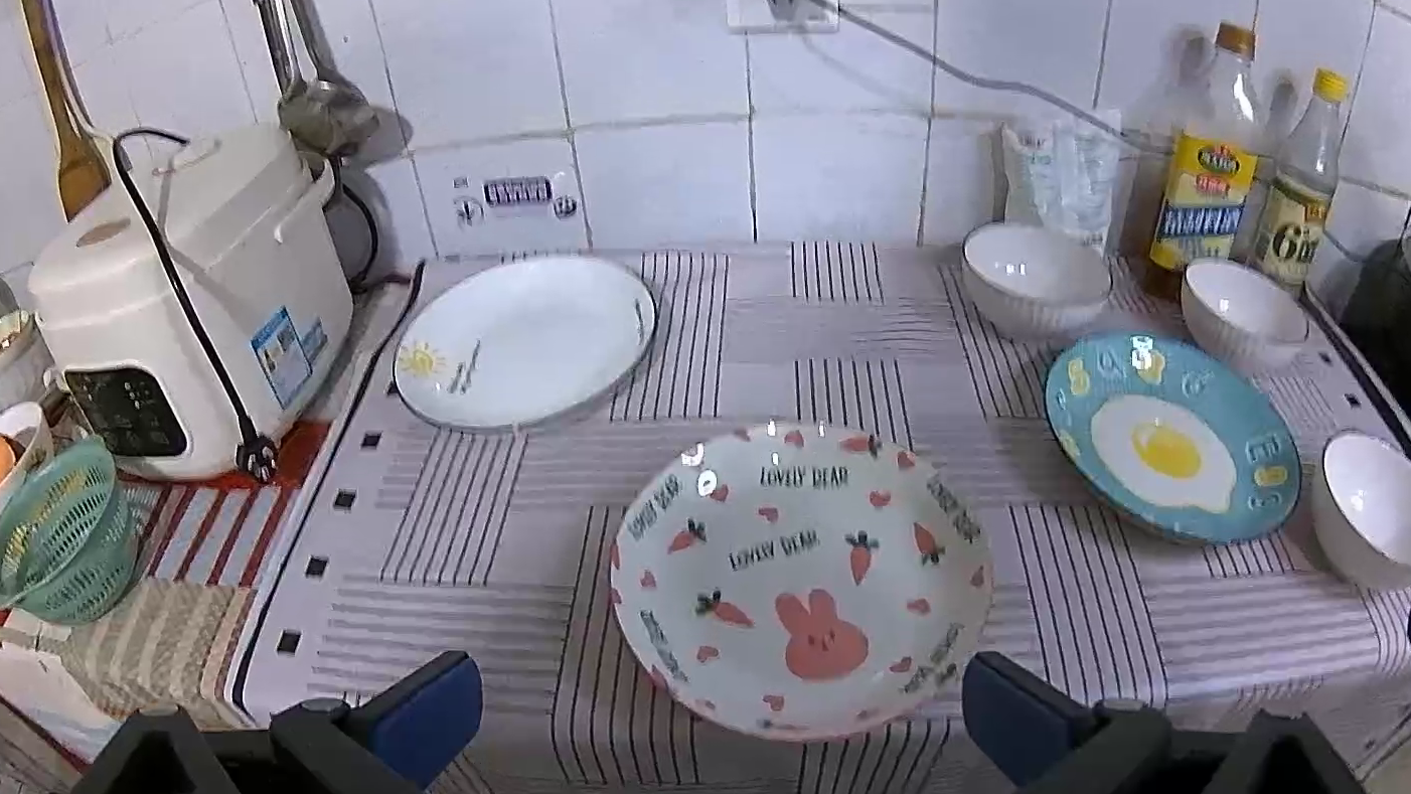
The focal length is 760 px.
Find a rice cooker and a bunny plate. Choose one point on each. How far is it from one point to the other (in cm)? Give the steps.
Rice cooker: at (200, 299), depth ≈ 38.3 cm
Bunny plate: at (800, 583), depth ≈ 39.7 cm
Gap across the image ≈ 41.0 cm
Depth gap = 39.7 − 38.3 = 1.4 cm
Total distance = √(gap across the image² + depth gap²) = √(41.0² + 1.4²) = 41.0 cm
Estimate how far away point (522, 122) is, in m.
0.557
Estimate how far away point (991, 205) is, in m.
0.603
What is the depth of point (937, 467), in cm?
45.1
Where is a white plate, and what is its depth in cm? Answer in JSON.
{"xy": [525, 340], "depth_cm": 55.6}
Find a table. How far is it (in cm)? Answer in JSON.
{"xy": [465, 506], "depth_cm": 45.2}
